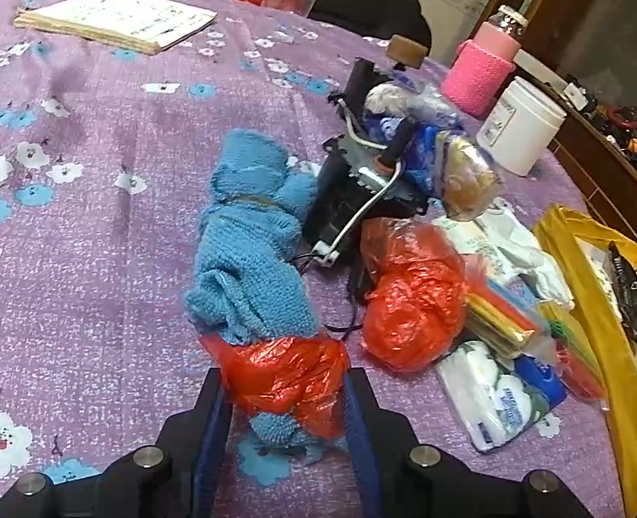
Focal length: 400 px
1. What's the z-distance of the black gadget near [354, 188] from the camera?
About 19.0 cm
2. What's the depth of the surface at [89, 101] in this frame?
About 22.9 cm
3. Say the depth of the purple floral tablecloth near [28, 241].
About 14.6 cm
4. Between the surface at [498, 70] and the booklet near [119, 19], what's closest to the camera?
The booklet near [119, 19]
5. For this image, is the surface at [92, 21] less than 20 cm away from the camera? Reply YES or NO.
NO
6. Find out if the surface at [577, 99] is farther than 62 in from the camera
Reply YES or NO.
NO
